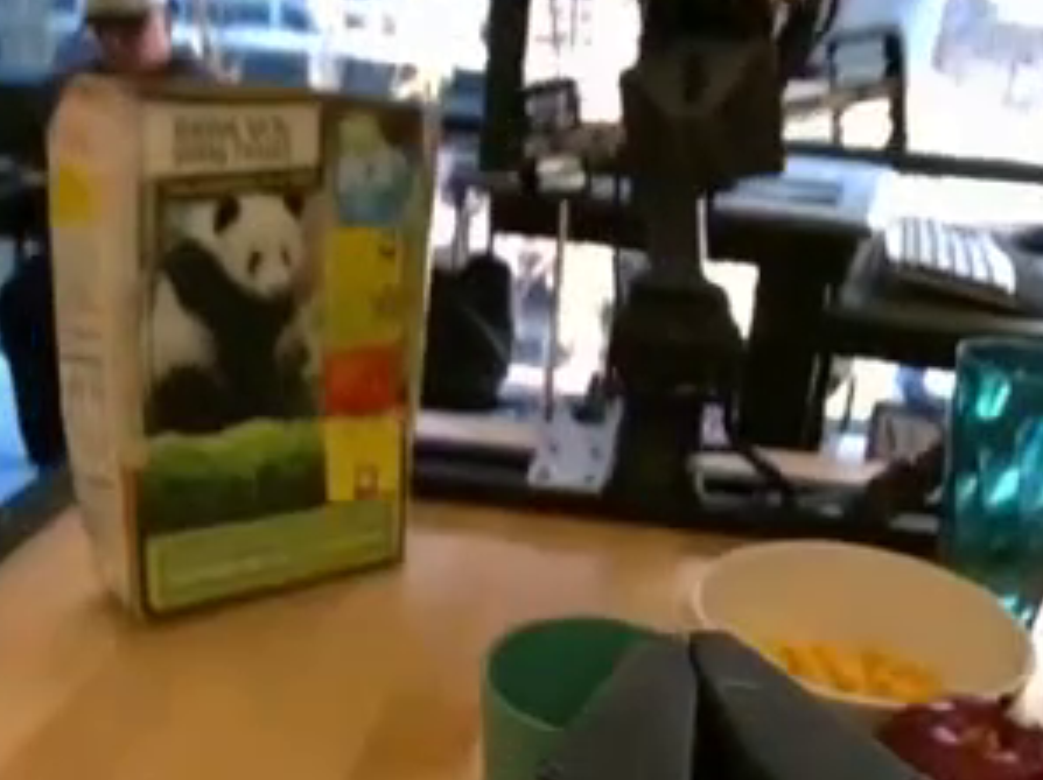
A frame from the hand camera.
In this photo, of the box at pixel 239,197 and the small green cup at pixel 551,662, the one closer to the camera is the small green cup.
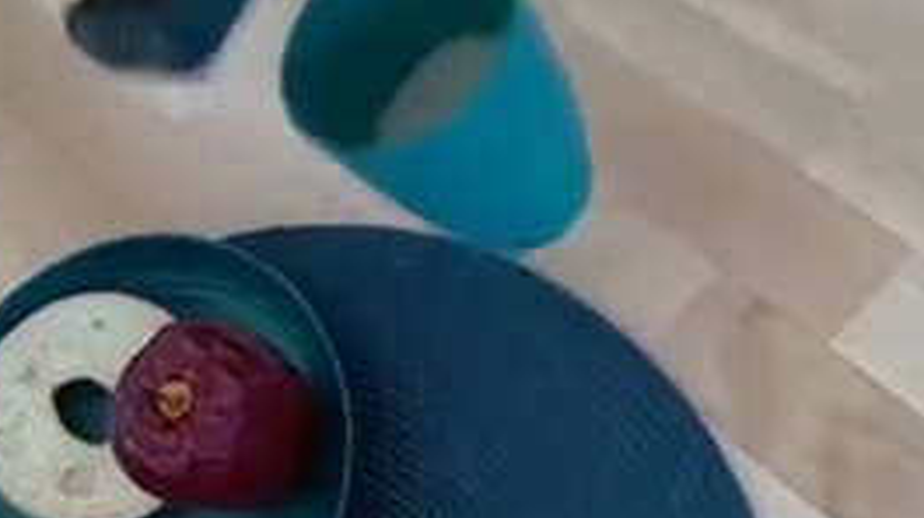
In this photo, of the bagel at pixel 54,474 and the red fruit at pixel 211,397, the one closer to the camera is the red fruit.
